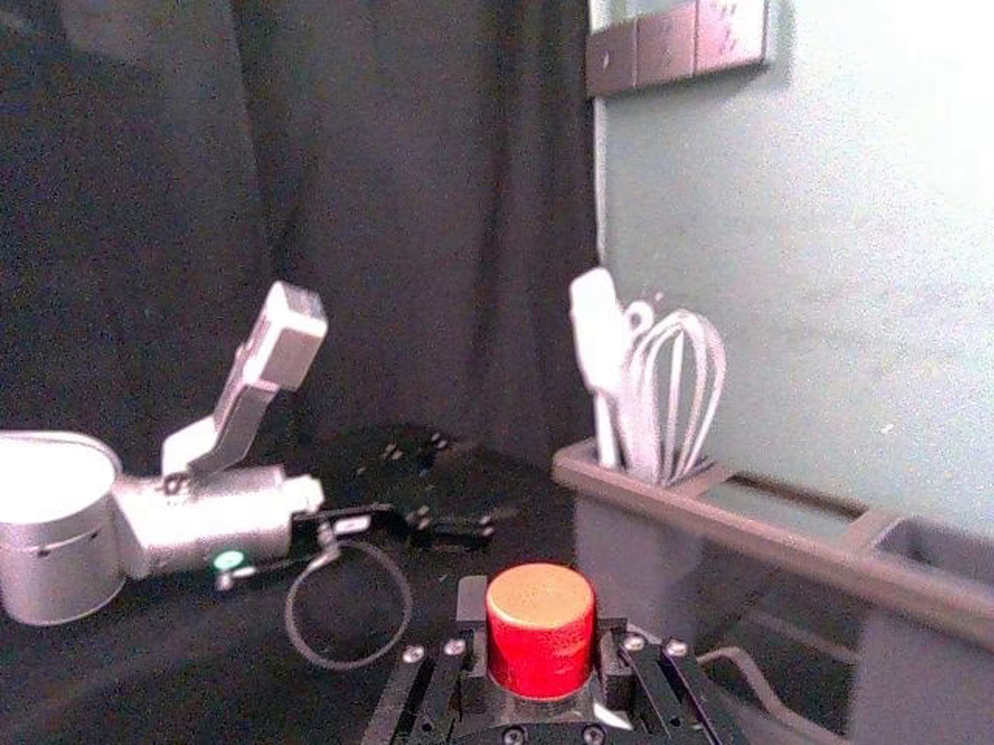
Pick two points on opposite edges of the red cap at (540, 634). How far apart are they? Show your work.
True size ~ 3.0 cm
Opposite edges: (540, 564), (540, 697)
Size in pixels = 697 - 564 = 133 px
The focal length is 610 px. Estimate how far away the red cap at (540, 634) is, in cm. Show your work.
Distance = focal length * true size / size in pixels = 610 * 3.0 / 133 = 13.8 cm
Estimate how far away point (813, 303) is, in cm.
76.3
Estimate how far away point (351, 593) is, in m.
0.496
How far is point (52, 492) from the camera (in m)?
0.311
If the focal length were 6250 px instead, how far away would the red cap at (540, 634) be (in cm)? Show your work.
Distance = focal length * true size / size in pixels = 6250 * 3.0 / 133 = 141.0 cm
